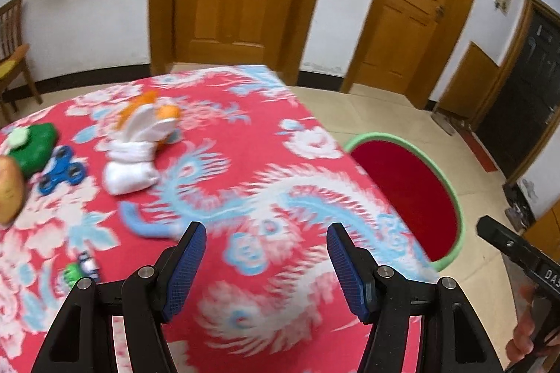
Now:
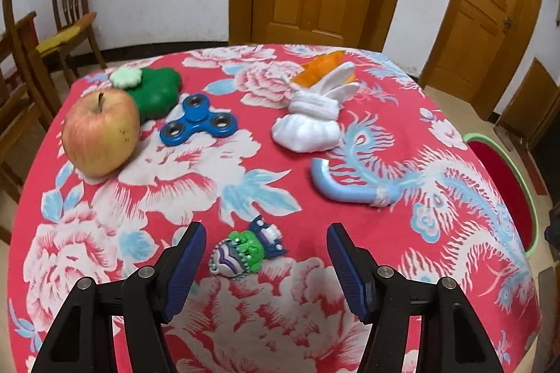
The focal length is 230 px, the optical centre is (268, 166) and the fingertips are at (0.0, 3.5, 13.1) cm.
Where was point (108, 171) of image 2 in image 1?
[9, 219]
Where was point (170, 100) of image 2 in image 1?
[44, 156]
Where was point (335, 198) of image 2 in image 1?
[140, 234]
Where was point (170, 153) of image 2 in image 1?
[43, 202]
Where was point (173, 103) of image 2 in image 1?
[47, 157]
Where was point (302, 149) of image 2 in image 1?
[118, 192]
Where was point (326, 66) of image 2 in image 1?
[132, 112]
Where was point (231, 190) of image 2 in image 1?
[74, 230]
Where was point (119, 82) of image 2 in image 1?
[12, 143]
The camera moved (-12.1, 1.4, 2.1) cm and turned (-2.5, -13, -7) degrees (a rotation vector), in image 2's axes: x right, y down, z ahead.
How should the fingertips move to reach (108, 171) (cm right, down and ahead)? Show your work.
Match in image 1: (9, 219)
Lens distortion: too large to triangulate
Depth ~ 15.5 cm
Right of the camera ~ -13.1 cm
Down from the camera ~ 0.4 cm
From the fingertips = (right, down, depth) - fingertips = (-13.1, 0.4, 15.5) - (0.0, 3.5, 13.1) = (-13.1, -3.1, 2.4) cm
Would the fingertips close on that exact spot? no
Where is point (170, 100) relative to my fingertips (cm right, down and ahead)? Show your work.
Match in image 1: (44, 156)
Lens distortion: too large to triangulate
Depth ~ 21.3 cm
Right of the camera ~ -10.0 cm
Down from the camera ~ -6.7 cm
From the fingertips = (right, down, depth) - fingertips = (-10.0, -6.7, 21.3) - (0.0, 3.5, 13.1) = (-10.0, -10.2, 8.2) cm
Would the fingertips close on that exact spot? no
